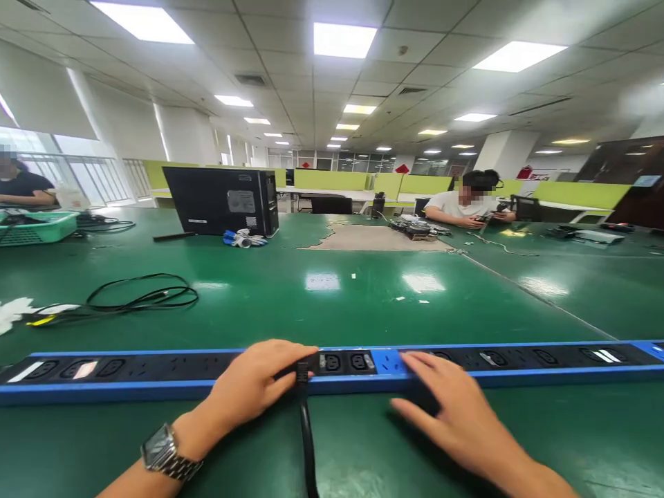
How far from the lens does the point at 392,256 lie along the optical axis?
2.737ft

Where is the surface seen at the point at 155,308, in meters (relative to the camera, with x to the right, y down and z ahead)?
(-0.381, 0.169, 0.453)

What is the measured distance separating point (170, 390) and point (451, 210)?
2.007m

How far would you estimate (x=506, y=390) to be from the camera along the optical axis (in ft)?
1.010

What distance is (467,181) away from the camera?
63.20 inches

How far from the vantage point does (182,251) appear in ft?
2.540

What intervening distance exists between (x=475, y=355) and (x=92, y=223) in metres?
1.676

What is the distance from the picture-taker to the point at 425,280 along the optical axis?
2.159 feet

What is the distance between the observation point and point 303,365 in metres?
0.261

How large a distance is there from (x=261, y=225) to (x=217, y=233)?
0.741 feet

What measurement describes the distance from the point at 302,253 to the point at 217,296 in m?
0.368

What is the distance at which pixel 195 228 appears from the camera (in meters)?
1.005

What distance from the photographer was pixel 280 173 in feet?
12.311

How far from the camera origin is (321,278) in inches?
24.34

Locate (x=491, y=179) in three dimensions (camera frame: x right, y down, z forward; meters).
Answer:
(1.135, -0.654, 1.598)

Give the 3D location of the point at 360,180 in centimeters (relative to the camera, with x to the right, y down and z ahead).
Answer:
(53.7, -169.8, 414.1)
